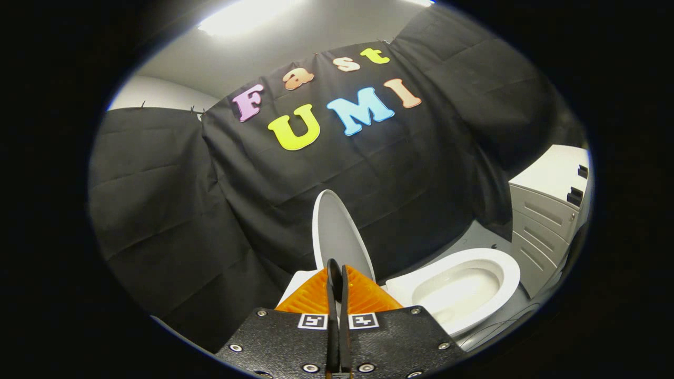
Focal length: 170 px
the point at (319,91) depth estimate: 963 mm
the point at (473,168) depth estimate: 1009 mm
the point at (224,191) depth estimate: 920 mm
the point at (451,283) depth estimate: 428 mm
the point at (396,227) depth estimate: 1029 mm
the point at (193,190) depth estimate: 715 mm
